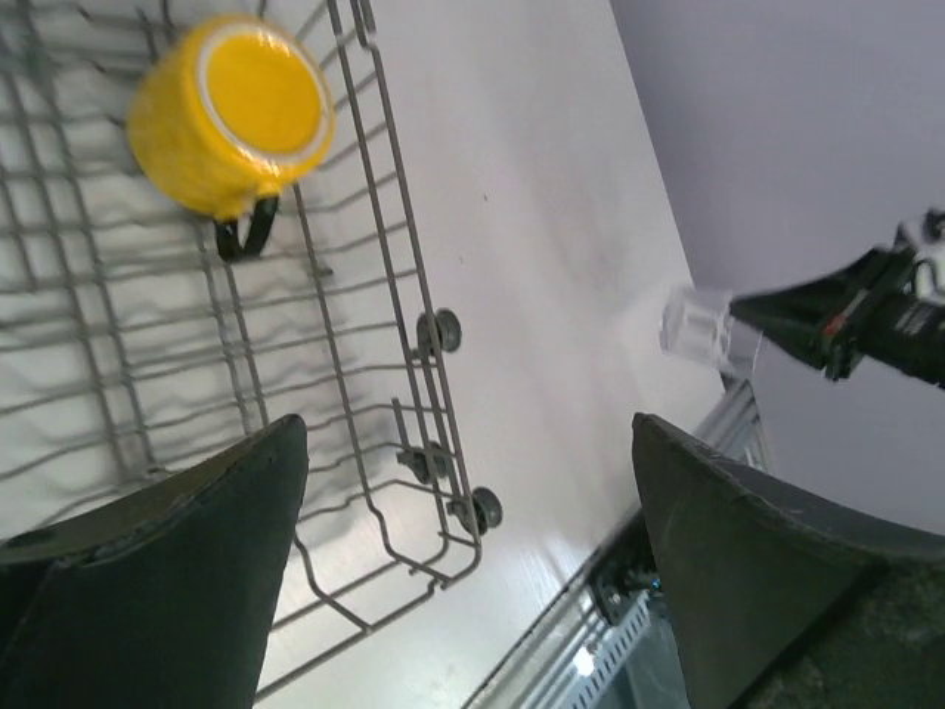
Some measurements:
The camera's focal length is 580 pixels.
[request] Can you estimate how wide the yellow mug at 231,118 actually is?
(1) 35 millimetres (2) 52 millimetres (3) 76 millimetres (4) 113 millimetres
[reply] 4
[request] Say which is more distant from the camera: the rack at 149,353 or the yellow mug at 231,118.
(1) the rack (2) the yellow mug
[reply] 1
